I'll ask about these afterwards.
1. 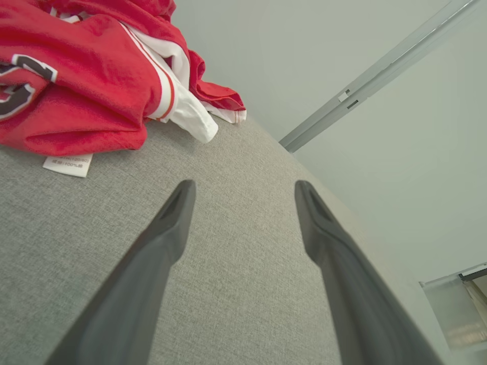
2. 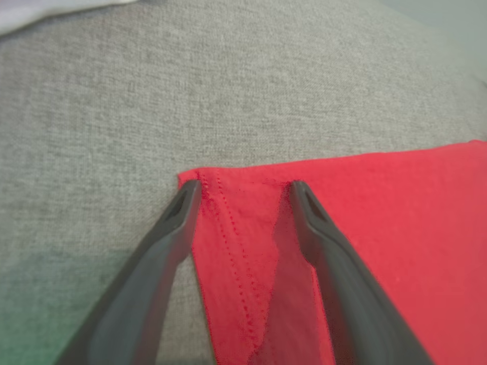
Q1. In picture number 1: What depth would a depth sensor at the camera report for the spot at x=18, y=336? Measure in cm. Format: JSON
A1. {"estimate_cm": 11.8}

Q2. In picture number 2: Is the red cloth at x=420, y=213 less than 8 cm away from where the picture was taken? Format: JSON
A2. {"estimate": false}

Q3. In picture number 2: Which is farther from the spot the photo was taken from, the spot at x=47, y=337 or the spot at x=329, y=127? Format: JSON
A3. {"estimate": "spot at x=329, y=127"}

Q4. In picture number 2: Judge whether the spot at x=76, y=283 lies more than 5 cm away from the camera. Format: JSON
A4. {"estimate": true}

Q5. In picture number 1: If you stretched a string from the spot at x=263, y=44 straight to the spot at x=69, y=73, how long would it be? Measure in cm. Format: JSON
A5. {"estimate_cm": 61.7}

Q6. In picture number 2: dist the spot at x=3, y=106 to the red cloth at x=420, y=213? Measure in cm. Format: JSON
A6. {"estimate_cm": 18.4}

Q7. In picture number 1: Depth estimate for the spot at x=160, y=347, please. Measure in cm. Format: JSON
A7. {"estimate_cm": 15.7}

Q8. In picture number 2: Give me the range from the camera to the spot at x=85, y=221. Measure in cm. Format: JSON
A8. {"estimate_cm": 7.4}

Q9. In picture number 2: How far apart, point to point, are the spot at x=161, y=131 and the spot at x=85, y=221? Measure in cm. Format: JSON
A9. {"estimate_cm": 3.9}

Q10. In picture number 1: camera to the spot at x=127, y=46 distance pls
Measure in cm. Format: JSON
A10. {"estimate_cm": 17.8}

